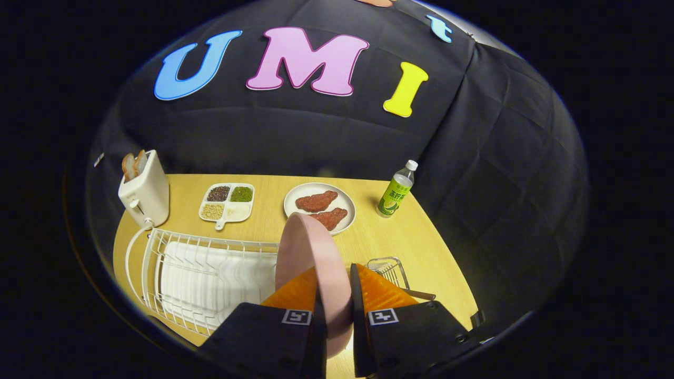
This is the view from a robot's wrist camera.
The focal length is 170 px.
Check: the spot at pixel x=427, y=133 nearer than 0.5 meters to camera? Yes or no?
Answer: no
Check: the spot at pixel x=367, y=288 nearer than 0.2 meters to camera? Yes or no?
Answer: yes
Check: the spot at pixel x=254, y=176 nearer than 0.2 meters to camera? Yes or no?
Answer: no
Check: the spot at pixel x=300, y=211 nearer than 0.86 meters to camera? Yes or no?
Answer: yes
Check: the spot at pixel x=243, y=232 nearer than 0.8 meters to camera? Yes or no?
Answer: yes
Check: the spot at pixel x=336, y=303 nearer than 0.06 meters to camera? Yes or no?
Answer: no
